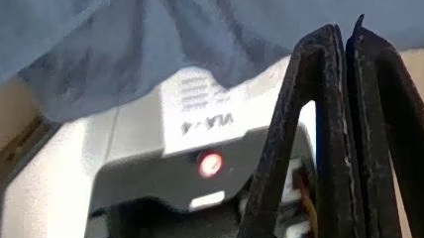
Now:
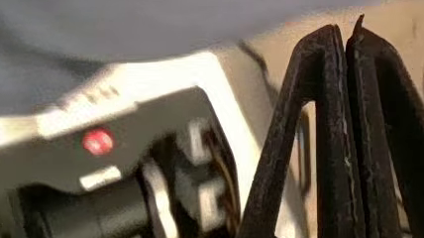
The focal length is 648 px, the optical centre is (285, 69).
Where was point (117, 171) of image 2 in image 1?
[222, 195]
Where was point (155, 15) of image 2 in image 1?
[329, 14]
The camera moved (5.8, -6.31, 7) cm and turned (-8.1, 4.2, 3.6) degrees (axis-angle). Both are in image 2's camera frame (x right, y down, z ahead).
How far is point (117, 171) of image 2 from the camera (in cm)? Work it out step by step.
Match in image 1: (222, 195)
Lens distortion: small
Corrected for the turn = (222, 195) rotated by (8.1, -4.2, -3.6) degrees = (180, 108)
Parallax in x = 180 - 117 = 63 px
Pixels from centre = 180 - 285 = -105 px
Depth = (focal length · move right - pixels from centre · move ahead) / parallax = (648 · 5.8 - (-105) · 7) / 63 = (3758.4 - (-735)) / 63 = 4493.4 / 63 = 71.3 cm
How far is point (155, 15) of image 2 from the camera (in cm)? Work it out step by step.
Match in image 1: (329, 14)
Lens distortion: small
Corrected for the turn = (329, 14) rotated by (8.1, -4.2, -3.6) degrees = (275, -81)
Parallax in x = 275 - 155 = 120 px
Pixels from centre = 275 - 285 = -10 px
Depth = (focal length · move right - pixels from centre · move ahead) / parallax = (648 · 5.8 - (-10) · 7) / 120 = (3758.4 - (-70)) / 120 = 3828.4 / 120 = 31.9 cm
